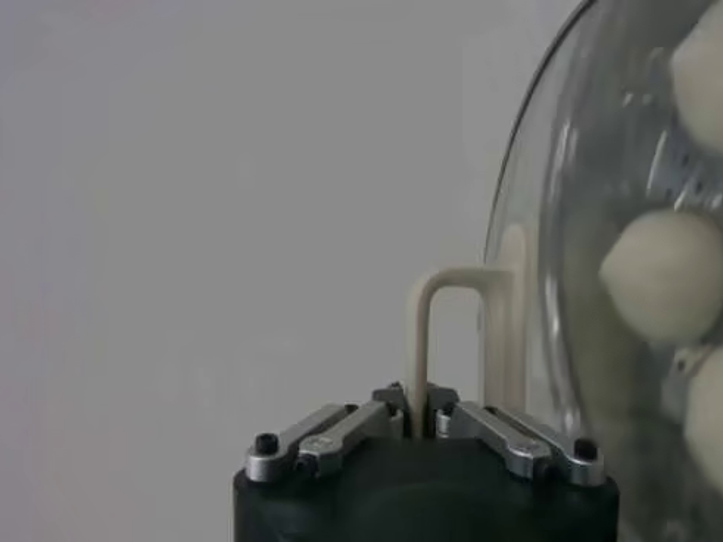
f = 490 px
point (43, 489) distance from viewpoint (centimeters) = 56.4
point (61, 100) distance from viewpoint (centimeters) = 59.0
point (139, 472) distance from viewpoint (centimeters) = 55.4
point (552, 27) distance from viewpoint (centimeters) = 55.3
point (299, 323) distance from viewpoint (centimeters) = 55.2
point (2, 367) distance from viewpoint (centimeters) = 57.6
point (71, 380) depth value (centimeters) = 56.9
